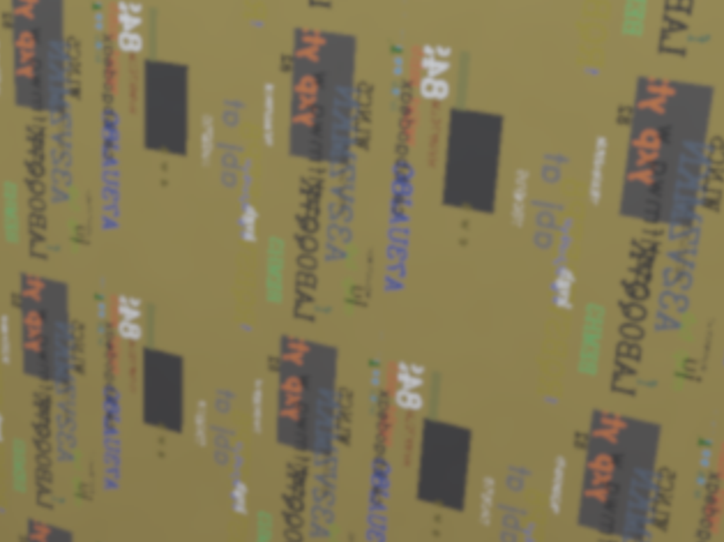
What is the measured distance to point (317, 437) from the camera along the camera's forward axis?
257mm

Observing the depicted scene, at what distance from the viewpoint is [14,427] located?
285 mm

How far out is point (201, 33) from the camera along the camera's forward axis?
237mm

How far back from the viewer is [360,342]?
247 millimetres

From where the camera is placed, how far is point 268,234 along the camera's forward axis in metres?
0.246

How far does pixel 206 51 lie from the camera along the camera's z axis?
0.238 metres

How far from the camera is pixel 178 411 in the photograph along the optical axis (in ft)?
0.876
